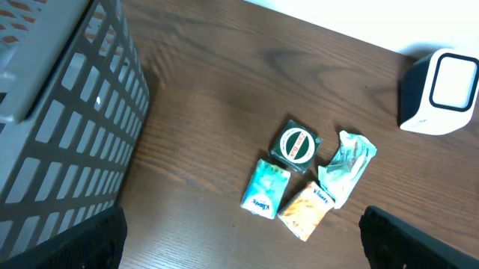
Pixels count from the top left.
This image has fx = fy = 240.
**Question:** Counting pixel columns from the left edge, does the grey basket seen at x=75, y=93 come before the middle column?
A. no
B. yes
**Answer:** B

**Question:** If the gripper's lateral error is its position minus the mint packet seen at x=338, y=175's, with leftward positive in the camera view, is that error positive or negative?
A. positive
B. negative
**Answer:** A

